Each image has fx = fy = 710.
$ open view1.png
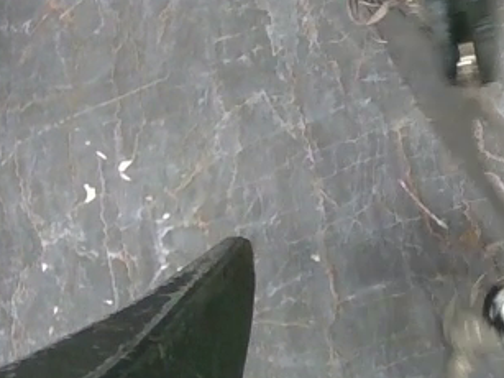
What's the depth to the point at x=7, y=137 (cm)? 45.9 cm.
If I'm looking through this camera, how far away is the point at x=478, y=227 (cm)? 32.3 cm.
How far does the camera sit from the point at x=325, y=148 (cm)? 36.8 cm.
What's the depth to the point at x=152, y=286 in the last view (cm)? 39.1 cm.
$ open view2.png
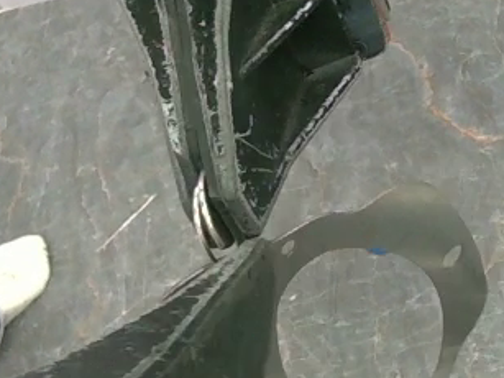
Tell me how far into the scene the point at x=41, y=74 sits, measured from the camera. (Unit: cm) 86.0 cm.
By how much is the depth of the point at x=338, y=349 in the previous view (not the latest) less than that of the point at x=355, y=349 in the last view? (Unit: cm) 16.2 cm.
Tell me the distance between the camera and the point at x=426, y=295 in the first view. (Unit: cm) 32.7 cm.
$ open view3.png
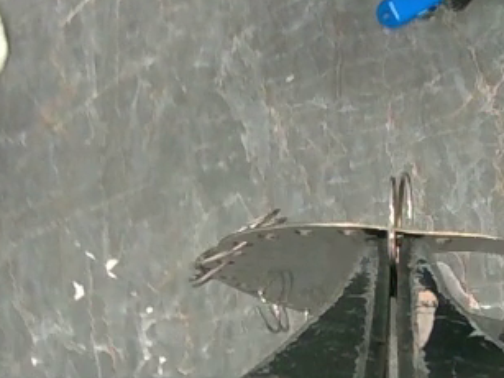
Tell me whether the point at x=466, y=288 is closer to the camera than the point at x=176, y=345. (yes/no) Yes.
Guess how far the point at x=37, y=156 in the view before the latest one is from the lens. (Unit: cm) 77.0 cm.
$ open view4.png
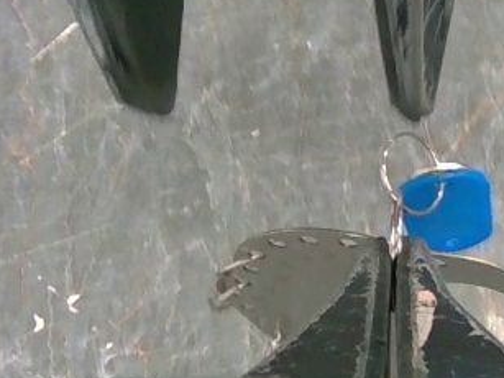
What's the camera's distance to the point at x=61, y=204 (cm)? 52.2 cm.
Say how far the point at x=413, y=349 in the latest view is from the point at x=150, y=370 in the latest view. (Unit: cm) 38.4 cm.
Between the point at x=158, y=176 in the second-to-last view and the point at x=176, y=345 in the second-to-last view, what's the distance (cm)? 11.0 cm.
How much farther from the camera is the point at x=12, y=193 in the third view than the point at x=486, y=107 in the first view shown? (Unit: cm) 17.7 cm.
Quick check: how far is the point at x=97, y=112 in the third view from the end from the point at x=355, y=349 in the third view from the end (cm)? 40.7 cm.
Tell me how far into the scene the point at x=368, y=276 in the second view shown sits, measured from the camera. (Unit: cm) 53.1 cm.
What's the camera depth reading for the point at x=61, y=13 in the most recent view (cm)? 59.8 cm.
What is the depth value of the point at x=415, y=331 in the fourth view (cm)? 9.3 cm.
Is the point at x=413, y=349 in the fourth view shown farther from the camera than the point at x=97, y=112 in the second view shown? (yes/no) No.
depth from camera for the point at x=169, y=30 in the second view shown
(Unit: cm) 16.0 cm.
